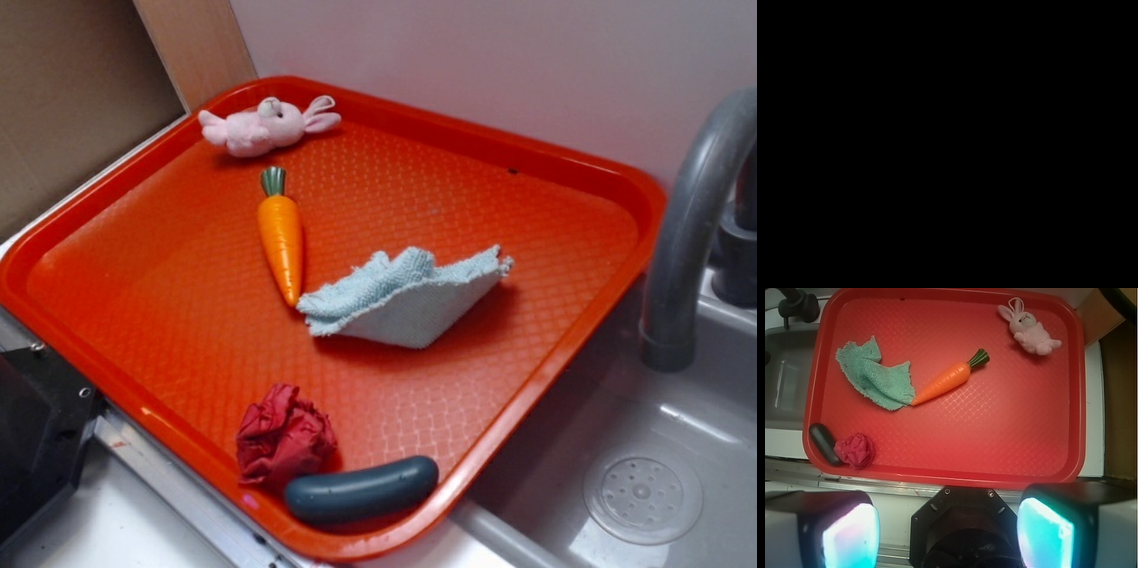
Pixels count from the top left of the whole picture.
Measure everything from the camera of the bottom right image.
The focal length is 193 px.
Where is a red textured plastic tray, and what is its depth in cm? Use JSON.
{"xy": [998, 451], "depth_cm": 28.6}
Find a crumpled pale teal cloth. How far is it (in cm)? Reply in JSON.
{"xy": [877, 375], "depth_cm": 27.2}
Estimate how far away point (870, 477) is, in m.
0.277
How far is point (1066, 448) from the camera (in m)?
0.285
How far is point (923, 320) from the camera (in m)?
0.304
